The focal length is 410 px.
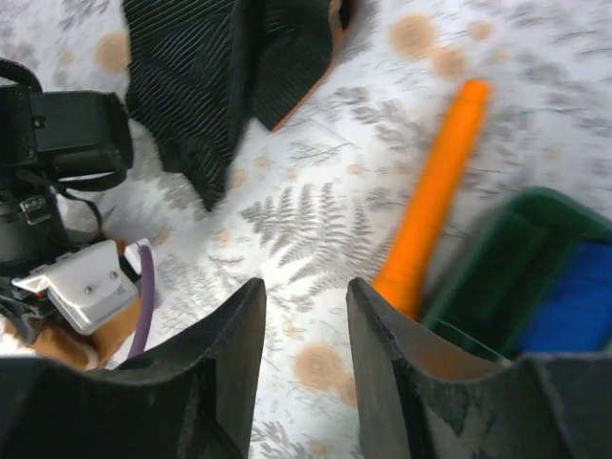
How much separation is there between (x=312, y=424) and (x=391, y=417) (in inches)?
13.91

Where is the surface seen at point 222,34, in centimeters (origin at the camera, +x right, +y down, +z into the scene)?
(-7.4, -17.2, 36.5)

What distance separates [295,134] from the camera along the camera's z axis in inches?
15.24

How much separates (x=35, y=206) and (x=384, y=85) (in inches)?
11.82

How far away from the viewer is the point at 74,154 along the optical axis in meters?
0.272

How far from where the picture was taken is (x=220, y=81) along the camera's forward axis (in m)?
0.372

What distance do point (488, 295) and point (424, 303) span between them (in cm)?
6.1

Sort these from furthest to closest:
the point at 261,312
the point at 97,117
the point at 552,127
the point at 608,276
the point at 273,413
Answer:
the point at 273,413
the point at 552,127
the point at 608,276
the point at 97,117
the point at 261,312

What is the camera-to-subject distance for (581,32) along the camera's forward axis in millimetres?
352

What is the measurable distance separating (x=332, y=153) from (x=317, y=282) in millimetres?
121

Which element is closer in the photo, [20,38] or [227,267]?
[227,267]

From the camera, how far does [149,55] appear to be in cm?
39.4

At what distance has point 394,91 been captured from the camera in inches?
14.74

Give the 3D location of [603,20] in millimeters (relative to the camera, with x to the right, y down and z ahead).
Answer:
(254, -178, 349)

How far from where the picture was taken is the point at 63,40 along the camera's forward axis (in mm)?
418

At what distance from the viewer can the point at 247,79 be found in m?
0.365

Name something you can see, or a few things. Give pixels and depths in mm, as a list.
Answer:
- black garment (225, 67): 368 mm
- orange cylinder (434, 201): 339 mm
- green tray (550, 206): 295 mm

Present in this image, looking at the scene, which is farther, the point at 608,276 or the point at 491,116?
the point at 491,116
